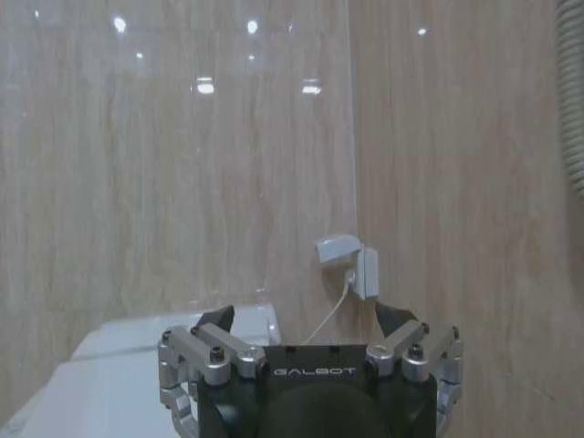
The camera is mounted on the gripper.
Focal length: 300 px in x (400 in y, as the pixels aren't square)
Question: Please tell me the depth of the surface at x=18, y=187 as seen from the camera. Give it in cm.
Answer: 77.1 centimeters.

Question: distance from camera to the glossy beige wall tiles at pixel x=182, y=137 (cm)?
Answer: Somewhere near 83.5 centimeters.

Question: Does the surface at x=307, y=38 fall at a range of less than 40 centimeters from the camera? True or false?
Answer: False

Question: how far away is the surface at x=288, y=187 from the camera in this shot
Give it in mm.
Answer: About 843 millimeters from the camera.

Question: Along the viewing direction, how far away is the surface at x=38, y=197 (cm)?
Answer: I'd say 77.7 centimeters.

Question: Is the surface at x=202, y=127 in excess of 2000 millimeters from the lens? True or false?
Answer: False

